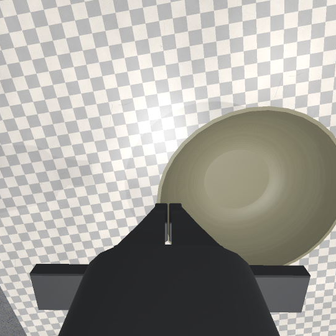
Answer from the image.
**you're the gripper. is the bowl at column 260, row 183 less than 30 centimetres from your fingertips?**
yes

